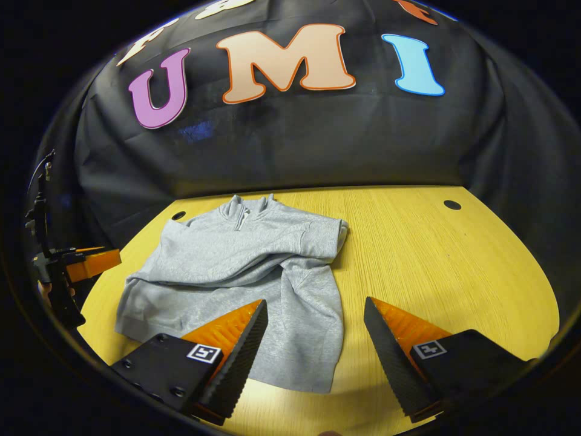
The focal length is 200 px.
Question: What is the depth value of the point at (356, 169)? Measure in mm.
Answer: 543 mm

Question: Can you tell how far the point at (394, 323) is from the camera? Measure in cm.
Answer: 9.0 cm

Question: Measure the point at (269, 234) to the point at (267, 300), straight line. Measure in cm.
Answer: 16.3 cm

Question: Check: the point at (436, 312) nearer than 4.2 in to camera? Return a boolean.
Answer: False

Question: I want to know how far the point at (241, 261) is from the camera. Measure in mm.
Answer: 280 mm

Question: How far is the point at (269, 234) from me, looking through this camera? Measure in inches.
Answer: 15.6 in

